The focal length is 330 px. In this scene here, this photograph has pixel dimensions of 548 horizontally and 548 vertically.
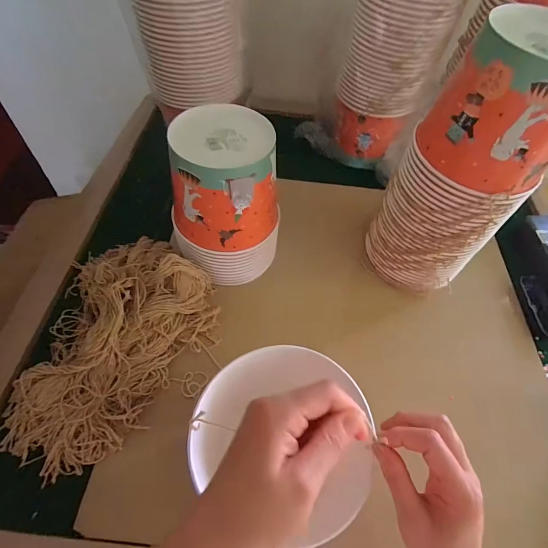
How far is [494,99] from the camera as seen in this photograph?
0.327 meters

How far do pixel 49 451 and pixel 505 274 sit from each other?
708 millimetres

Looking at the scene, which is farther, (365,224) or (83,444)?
(365,224)

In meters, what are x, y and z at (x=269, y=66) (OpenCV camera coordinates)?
(-0.011, -0.485, 0.781)

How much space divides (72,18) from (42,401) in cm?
122.6

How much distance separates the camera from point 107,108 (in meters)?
1.274

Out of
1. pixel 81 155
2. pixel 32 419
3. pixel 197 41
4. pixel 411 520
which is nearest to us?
pixel 411 520

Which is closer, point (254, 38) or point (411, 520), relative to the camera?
point (411, 520)

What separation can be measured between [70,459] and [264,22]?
860 millimetres

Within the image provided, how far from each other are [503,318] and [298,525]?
50.5 centimetres

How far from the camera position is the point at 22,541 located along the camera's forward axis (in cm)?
42.5

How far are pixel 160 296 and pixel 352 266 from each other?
35.8cm

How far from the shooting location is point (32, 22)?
3.162 ft

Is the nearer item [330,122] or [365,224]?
[365,224]

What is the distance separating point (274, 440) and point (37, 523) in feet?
1.554

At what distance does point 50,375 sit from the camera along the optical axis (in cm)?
39.4

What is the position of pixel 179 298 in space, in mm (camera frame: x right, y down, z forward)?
(-129, 33, 454)

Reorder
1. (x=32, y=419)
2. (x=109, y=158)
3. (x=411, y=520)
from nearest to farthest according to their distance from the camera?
(x=411, y=520) < (x=32, y=419) < (x=109, y=158)

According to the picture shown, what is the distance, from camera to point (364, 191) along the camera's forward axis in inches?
24.00

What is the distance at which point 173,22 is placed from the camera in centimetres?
52.1

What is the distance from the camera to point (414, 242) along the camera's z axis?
48.3cm

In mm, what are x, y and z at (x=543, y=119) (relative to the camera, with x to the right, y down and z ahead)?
(256, -146, 318)

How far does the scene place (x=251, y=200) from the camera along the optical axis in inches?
16.25
